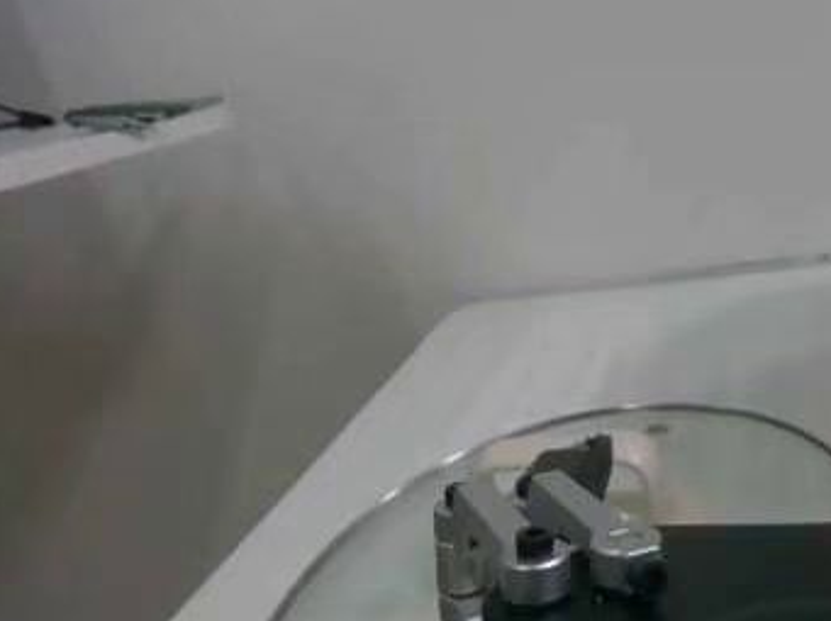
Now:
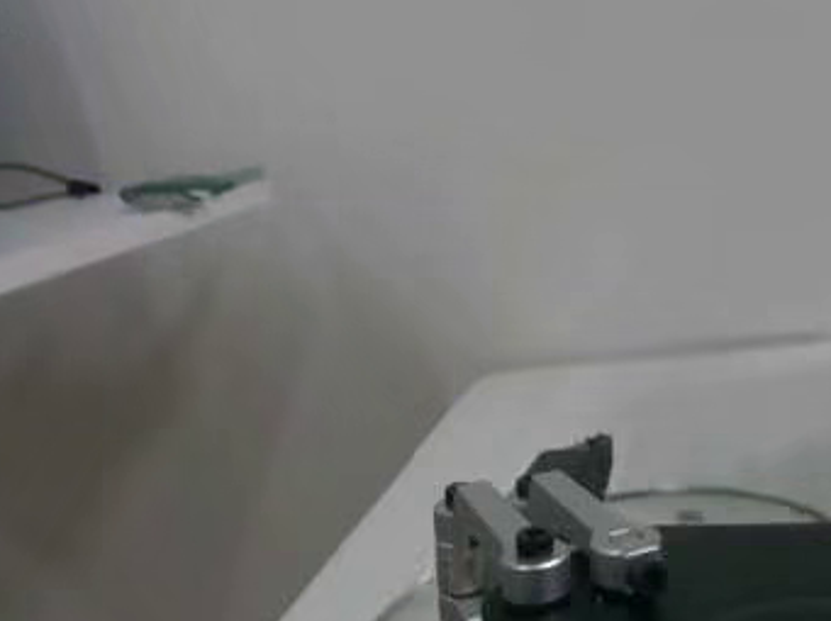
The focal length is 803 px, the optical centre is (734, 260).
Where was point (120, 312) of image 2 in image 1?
[84, 250]
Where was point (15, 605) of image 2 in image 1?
out of view
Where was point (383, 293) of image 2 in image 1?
[353, 225]
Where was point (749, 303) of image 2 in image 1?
[724, 230]
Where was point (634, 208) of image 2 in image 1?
[605, 134]
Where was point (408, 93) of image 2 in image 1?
[369, 17]
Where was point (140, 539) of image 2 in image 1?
[118, 479]
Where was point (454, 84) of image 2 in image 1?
[416, 6]
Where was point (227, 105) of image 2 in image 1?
[183, 32]
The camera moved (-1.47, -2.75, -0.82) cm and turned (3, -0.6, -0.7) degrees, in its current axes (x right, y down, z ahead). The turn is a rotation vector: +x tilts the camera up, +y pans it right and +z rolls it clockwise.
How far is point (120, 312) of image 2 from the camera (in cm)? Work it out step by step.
Same point in image 1: (84, 250)
Lens distortion: too large to triangulate
Depth ≈ 74.7 cm
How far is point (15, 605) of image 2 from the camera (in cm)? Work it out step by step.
Same point in image 1: out of view, so can't triangulate
Depth ≈ 85.3 cm
